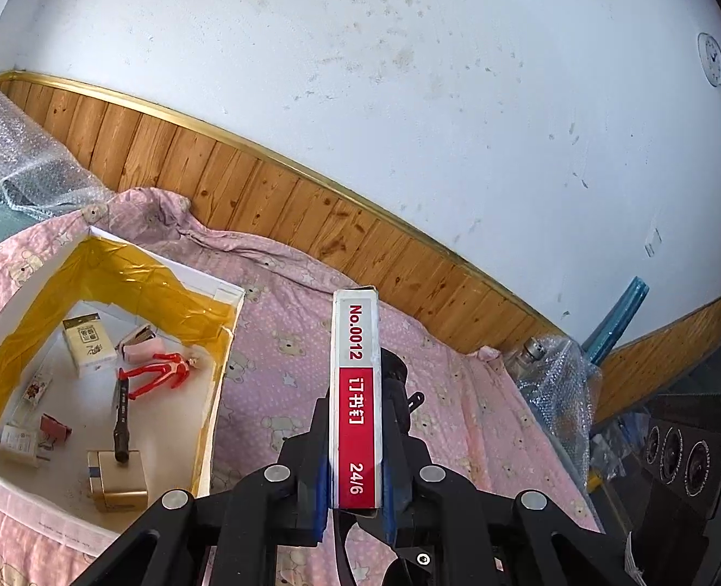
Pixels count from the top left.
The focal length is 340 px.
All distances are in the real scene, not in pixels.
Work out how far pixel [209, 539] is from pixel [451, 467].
~21.4 inches

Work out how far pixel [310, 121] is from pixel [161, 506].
~25.5 inches

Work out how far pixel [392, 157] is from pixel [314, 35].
~11.7 inches

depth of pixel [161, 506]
~2.2 inches

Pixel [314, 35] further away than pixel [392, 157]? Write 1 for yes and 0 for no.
0

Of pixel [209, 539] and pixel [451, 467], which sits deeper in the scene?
pixel [451, 467]

